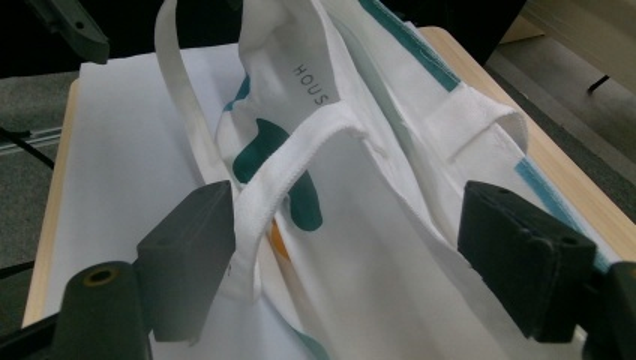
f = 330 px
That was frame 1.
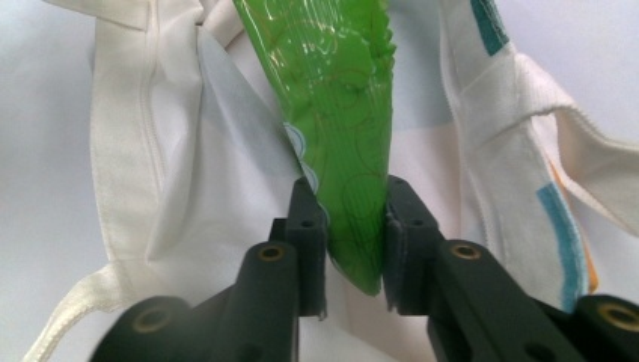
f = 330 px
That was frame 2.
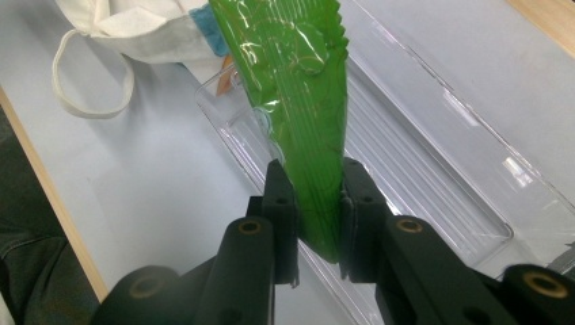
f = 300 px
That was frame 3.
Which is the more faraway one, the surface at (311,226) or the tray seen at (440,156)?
The tray seen at (440,156)

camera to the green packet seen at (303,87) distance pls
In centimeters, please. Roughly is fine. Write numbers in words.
Eight centimetres

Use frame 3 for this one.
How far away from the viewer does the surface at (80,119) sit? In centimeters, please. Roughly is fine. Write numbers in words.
Thirty-three centimetres

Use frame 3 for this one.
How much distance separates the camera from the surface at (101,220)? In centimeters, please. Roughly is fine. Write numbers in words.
Thirty-one centimetres

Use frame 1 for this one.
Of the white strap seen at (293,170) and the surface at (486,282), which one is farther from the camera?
The white strap seen at (293,170)

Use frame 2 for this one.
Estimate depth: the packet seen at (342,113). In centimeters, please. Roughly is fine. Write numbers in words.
Nine centimetres

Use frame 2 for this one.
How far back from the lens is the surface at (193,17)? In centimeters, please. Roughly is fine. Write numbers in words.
Twenty-one centimetres

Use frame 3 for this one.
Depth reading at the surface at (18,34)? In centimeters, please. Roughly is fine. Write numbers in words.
Thirty-seven centimetres

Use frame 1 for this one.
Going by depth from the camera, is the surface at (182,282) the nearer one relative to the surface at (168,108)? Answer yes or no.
Yes

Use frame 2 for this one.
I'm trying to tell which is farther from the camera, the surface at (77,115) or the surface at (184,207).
The surface at (77,115)

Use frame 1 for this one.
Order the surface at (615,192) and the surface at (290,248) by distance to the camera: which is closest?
The surface at (290,248)

